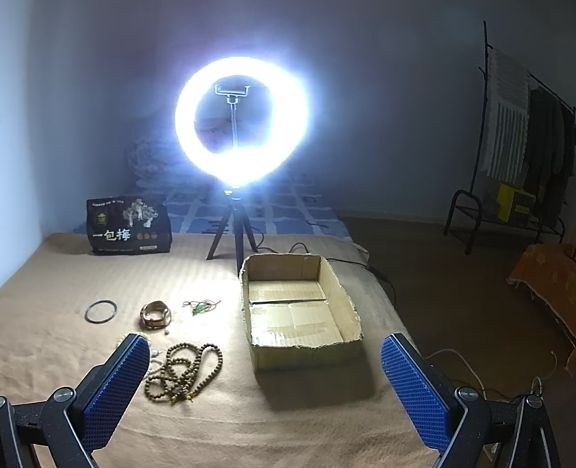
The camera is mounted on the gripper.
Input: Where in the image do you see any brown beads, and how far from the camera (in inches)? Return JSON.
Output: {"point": [183, 372], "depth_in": 14}
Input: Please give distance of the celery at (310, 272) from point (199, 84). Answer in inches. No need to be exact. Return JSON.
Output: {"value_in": null}
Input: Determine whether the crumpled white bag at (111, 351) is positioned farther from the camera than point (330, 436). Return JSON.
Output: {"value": null}
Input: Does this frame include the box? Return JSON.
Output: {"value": true}
